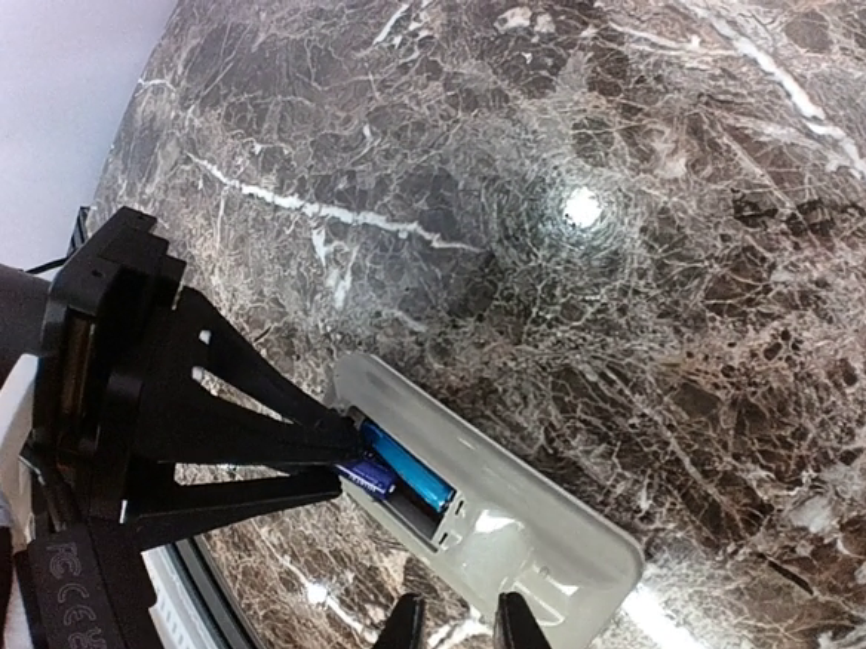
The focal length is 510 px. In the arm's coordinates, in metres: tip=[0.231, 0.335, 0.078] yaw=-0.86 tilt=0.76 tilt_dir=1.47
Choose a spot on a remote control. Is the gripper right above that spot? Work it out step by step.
Remote control: at (519, 538)
Where the gripper would land: (462, 614)
Gap right in the picture: about -0.013 m, ignoring height (the point only appears right of the landing spot because of the viewpoint)
Gap up in the picture: about 0.002 m
Picture right, in the arm's axes = (cos(yaw), sin(yaw)) = (cos(-0.86), sin(-0.86)) = (0.652, -0.758)
Picture up, in the arm's axes = (-sin(yaw), cos(yaw)) = (0.758, 0.652)
Move = gap right * picture right + gap up * picture up = -0.013 * (0.652, -0.758) + 0.002 * (0.758, 0.652) = (-0.007, 0.011) m
Target = tip + move = (0.231, 0.335) + (-0.007, 0.011) = (0.224, 0.346) m
Distance to move = sqrt((-0.007)^2 + 0.011^2) = 0.013 m
Lined up (within 0.02 m)? 0.013 < 0.02, so yes
